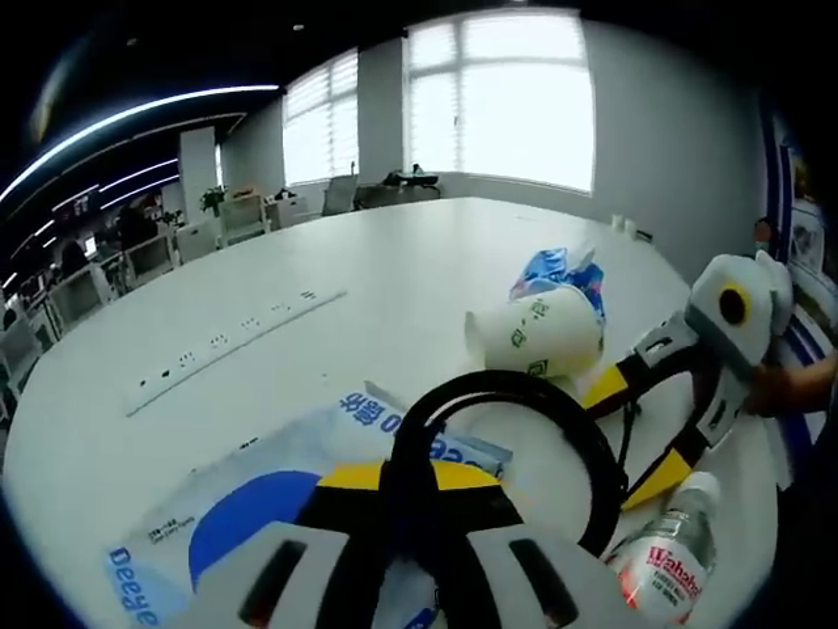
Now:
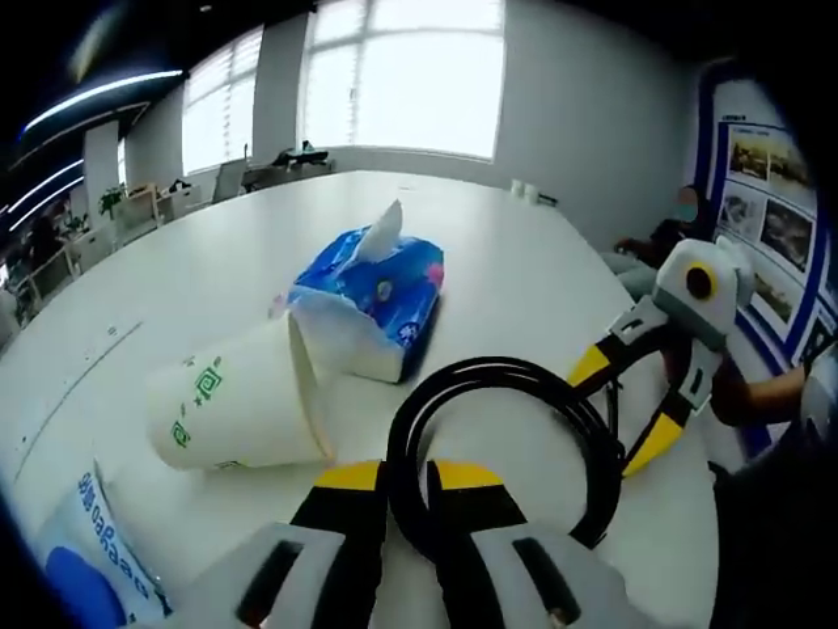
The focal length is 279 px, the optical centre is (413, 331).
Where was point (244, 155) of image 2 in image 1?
[350, 172]
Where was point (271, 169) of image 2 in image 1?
[381, 188]
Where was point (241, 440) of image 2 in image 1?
[556, 354]
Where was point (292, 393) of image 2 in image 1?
[587, 328]
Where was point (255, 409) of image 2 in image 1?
[569, 334]
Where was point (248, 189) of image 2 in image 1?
[356, 205]
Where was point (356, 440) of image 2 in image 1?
[582, 379]
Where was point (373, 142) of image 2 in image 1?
[480, 170]
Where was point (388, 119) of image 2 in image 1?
[492, 149]
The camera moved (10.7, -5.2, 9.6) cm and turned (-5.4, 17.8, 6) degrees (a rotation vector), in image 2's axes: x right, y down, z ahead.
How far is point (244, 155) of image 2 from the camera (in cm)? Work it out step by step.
Same point in image 1: (350, 172)
Lens distortion: too large to triangulate
Depth by eye ≈ 212.3 cm
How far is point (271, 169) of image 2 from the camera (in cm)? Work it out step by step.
Same point in image 1: (381, 188)
Lens distortion: too large to triangulate
Depth by eye ≈ 171.5 cm
